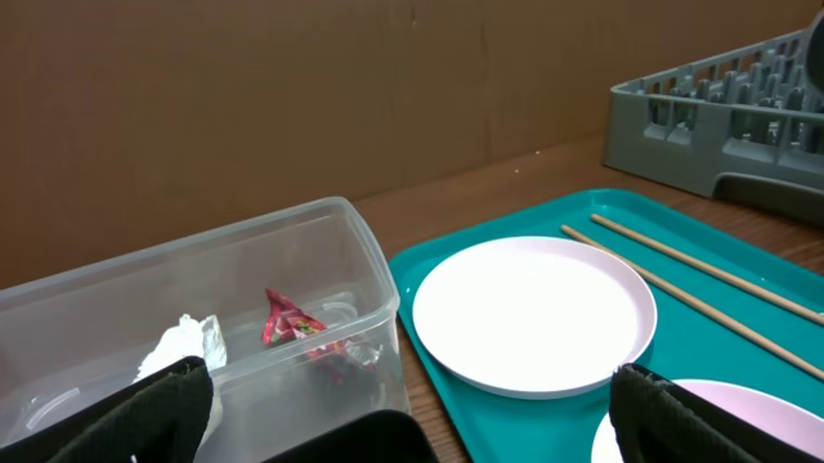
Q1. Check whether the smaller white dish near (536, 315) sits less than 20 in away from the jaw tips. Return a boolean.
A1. true

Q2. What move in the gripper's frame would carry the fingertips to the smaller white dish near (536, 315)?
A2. right: 4.0 in, down: 5.5 in and forward: 8.1 in

